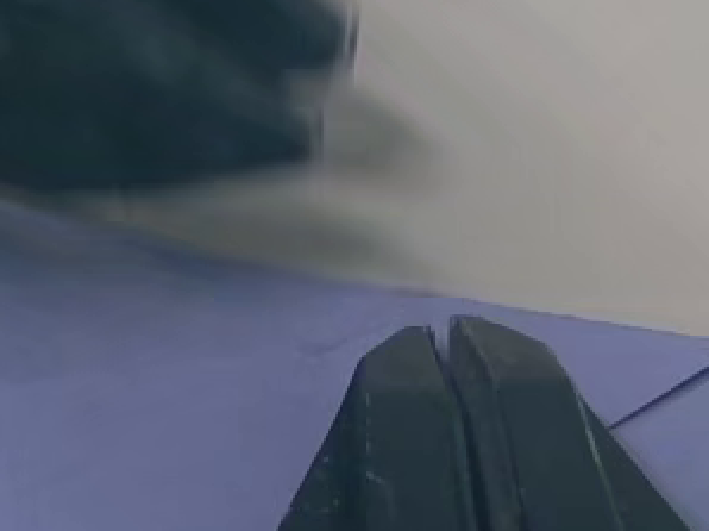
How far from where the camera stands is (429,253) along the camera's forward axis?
0.115 meters

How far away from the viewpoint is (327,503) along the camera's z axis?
0.227 feet

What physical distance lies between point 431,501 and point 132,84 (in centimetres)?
5.6

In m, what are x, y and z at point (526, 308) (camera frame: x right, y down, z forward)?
(0.020, 0.005, 0.108)

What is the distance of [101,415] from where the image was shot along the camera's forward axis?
0.110 metres

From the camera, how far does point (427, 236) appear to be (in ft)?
0.380

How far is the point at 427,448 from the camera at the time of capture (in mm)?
69

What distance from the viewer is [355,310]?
11.1cm

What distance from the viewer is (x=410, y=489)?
0.215ft

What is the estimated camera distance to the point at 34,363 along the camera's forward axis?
0.117 metres

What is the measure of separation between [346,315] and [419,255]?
0.48 inches

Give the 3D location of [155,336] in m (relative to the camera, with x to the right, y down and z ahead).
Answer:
(-0.024, 0.009, 0.114)

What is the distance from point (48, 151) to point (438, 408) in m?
0.052

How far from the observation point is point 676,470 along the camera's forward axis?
0.302 ft

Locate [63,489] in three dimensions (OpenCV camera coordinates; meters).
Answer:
(-0.033, 0.025, 0.106)
